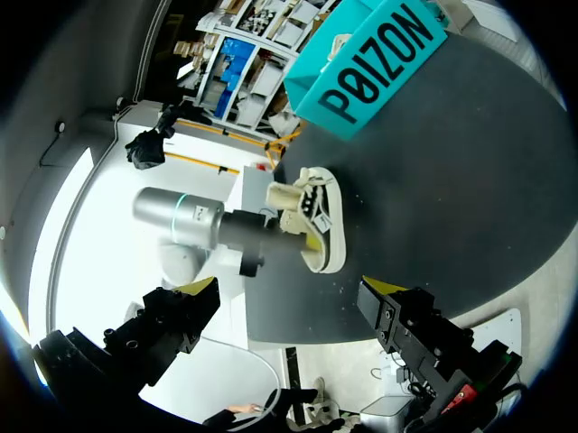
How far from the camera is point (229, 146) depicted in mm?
2316

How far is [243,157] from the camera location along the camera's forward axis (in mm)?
2489

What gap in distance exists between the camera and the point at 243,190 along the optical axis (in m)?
0.680

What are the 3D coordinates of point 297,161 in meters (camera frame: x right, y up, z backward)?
(0.023, 0.182, -0.646)

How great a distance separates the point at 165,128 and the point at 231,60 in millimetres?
1097

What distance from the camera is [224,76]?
173.7 cm

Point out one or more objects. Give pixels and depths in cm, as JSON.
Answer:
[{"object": "shoe", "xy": [316, 221], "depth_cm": 37.4}]

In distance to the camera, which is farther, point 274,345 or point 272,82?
point 272,82

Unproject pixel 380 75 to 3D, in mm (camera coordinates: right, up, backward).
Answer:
(177, 274, -270)

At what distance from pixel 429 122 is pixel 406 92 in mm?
99

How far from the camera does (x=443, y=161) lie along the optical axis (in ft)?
0.692

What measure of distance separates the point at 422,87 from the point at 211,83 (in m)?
2.917

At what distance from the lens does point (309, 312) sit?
0.417m

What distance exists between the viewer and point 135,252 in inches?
51.59

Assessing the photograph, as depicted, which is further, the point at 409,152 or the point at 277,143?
the point at 277,143

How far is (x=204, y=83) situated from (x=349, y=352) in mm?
3013

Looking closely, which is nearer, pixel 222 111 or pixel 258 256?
pixel 258 256

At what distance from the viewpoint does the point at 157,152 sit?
4.193 feet
